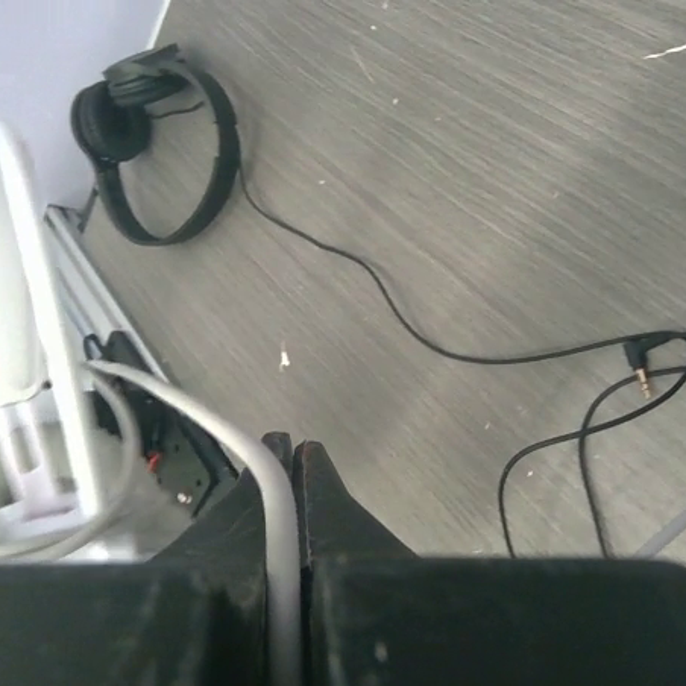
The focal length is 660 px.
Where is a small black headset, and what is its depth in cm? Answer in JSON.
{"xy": [151, 76], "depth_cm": 52.0}
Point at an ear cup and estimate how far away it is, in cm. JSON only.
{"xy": [111, 128], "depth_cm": 56.4}
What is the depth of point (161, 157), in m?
0.591
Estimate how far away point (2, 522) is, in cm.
16.1
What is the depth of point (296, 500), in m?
0.104
